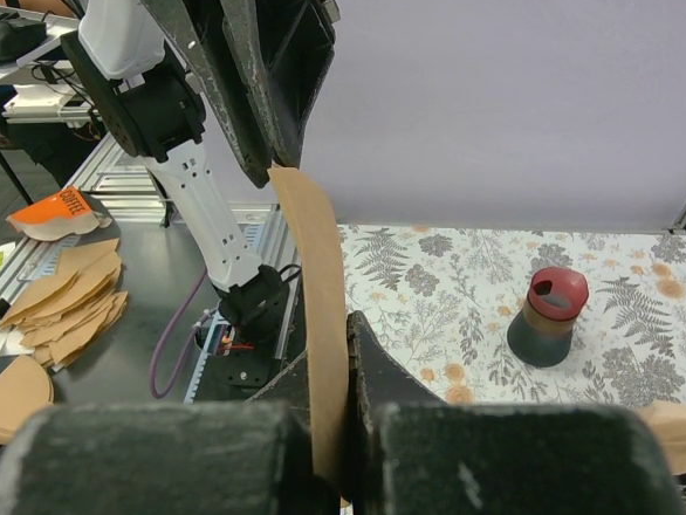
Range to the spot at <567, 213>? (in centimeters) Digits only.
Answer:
88.9
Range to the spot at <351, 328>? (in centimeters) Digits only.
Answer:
12.7
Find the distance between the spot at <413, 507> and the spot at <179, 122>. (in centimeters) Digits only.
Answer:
52.7
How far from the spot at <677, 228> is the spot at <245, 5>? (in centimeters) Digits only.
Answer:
97.9
